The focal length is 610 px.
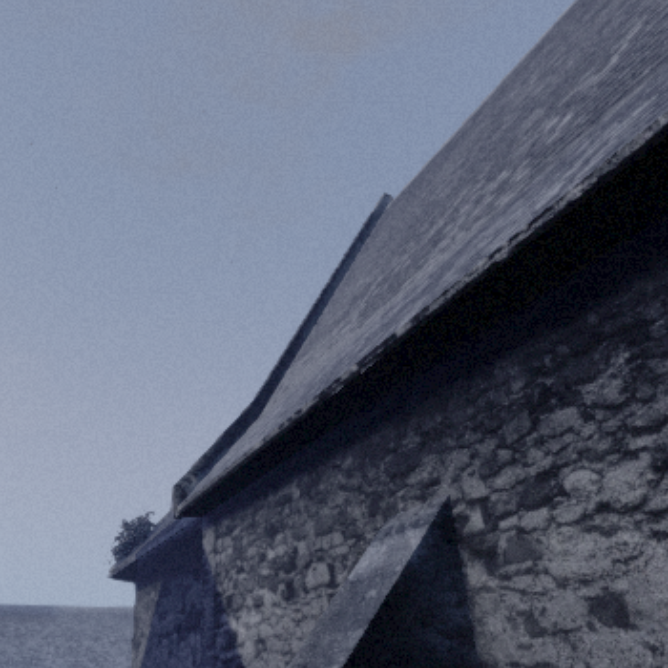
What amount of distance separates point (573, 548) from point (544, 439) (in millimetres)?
588

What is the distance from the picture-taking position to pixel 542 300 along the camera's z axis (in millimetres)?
3763

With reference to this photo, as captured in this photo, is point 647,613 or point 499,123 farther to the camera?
point 499,123

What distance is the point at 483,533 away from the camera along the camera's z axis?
3.75 m

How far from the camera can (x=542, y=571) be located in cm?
335

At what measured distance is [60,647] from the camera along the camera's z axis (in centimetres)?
2989

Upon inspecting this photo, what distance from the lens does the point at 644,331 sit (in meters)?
3.19

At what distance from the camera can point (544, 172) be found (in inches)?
183

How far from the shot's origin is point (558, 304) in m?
3.66

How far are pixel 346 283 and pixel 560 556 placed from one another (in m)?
7.55

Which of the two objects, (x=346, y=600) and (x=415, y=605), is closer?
(x=415, y=605)

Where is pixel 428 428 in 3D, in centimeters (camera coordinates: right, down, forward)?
(63, 68, 438)

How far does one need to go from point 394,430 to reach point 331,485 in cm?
98

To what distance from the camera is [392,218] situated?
10946mm

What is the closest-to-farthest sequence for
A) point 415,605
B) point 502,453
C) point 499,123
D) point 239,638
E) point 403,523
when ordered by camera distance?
1. point 415,605
2. point 502,453
3. point 403,523
4. point 239,638
5. point 499,123

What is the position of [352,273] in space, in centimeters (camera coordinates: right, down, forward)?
(24, -99, 1067)

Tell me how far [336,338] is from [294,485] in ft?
8.03

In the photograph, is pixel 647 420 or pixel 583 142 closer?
pixel 647 420

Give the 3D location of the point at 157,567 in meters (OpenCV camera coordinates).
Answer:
(-3.51, 4.64, 11.44)

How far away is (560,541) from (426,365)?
5.21ft

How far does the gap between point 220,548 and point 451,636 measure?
14.1 ft

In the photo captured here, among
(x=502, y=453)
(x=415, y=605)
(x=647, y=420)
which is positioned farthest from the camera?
(x=502, y=453)

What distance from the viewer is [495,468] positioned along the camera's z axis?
3788mm
